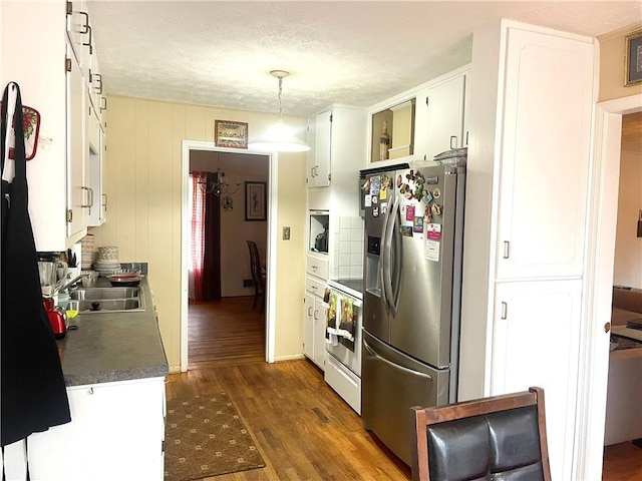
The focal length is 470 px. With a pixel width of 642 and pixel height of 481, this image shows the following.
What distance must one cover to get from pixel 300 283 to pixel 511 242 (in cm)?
260

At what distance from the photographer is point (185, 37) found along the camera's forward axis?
2361 millimetres

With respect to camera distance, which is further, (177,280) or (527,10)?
(177,280)

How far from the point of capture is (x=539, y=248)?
2.23 meters

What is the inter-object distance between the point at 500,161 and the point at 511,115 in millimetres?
216

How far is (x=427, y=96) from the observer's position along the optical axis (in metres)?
3.05

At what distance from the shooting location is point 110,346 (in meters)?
1.90

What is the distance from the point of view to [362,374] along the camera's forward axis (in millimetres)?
3105

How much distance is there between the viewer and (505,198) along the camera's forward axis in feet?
7.00

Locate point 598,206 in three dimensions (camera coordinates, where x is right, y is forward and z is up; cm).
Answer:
(138, 231, 17)

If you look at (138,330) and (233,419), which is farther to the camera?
(233,419)

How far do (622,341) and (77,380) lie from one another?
3014mm

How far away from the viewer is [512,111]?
2.12m

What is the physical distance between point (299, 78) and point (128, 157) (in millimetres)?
1682

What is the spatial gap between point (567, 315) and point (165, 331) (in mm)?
3130

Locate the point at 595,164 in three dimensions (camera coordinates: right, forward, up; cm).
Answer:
(136, 231, 38)

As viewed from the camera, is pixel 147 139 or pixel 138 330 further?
pixel 147 139

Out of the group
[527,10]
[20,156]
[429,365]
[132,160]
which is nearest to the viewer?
[20,156]

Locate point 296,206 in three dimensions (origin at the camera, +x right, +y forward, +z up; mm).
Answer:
(-234, 4430, 320)

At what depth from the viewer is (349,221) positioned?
13.0ft

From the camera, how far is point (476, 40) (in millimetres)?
2213

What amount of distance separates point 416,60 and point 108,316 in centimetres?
218

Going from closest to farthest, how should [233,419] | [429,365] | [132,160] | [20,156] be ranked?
[20,156] < [429,365] < [233,419] < [132,160]
